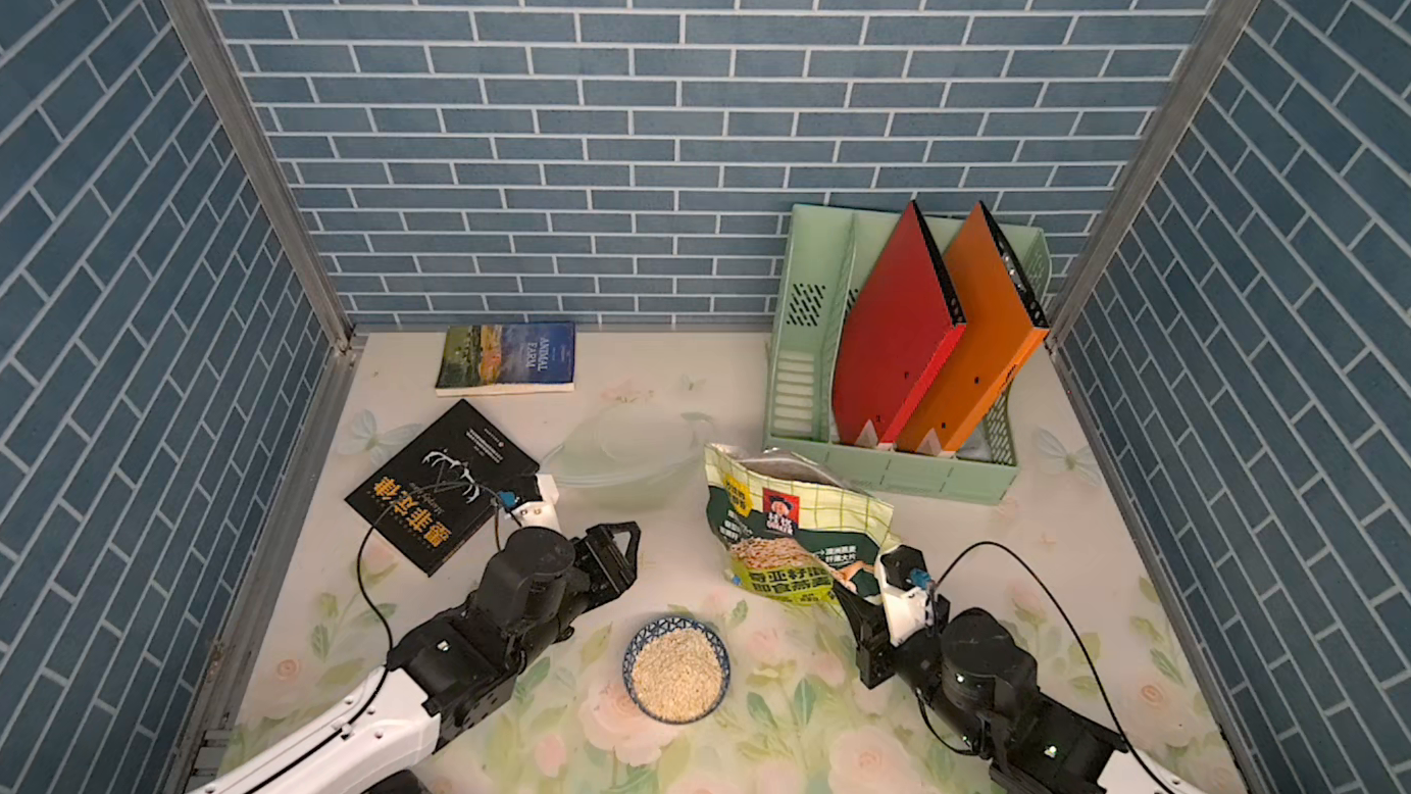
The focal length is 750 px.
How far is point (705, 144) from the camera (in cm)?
101.1
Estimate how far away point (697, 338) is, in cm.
123.4
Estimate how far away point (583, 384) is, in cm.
114.5
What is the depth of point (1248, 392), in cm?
86.1
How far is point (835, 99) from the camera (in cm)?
96.2
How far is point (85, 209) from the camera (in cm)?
71.7
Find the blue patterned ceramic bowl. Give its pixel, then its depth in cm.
(676, 671), 81.0 cm
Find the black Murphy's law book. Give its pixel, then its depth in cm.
(431, 497), 98.7 cm
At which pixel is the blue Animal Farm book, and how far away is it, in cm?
(475, 357), 118.0 cm
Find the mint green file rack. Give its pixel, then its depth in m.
(827, 248), 1.041 m
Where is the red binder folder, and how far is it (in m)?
(910, 304), 0.829 m
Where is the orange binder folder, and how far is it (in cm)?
(995, 300), 87.8 cm
